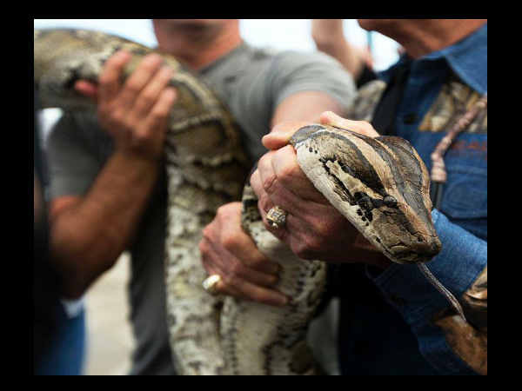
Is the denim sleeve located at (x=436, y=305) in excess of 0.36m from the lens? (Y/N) Y
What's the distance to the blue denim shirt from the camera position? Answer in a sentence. Looking through the camera, the blue denim shirt is about 0.94m away.
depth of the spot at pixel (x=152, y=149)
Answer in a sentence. From where the picture was taken, the spot at pixel (x=152, y=149) is about 1.28m away.
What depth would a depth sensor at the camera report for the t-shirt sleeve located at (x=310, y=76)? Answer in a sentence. The camera's distance to the t-shirt sleeve located at (x=310, y=76) comes out to 1.18m.
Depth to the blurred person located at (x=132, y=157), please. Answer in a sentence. The distance from the camera to the blurred person located at (x=132, y=157) is 1.27m.
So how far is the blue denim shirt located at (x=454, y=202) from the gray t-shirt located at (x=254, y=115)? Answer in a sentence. The vector from the blue denim shirt located at (x=454, y=202) to the gray t-shirt located at (x=254, y=115) has a length of 0.40m.
